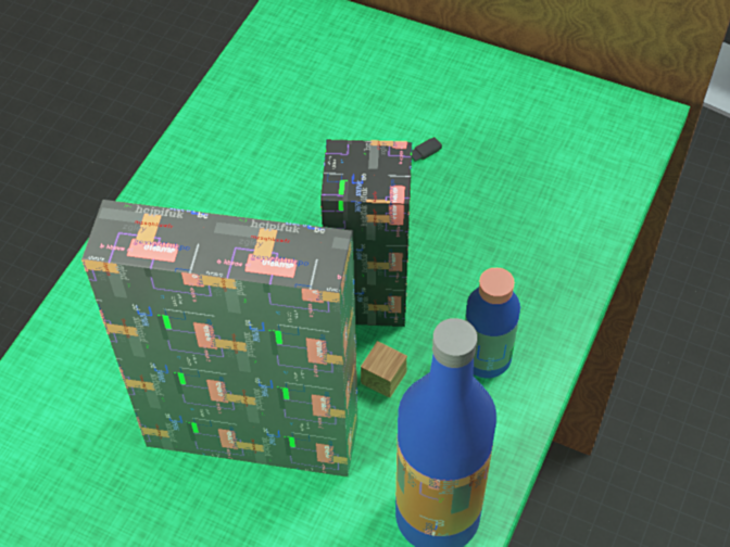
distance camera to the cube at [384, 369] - 45.2 inches.
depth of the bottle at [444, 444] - 36.2 inches.
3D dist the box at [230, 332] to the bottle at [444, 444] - 7.2 inches.
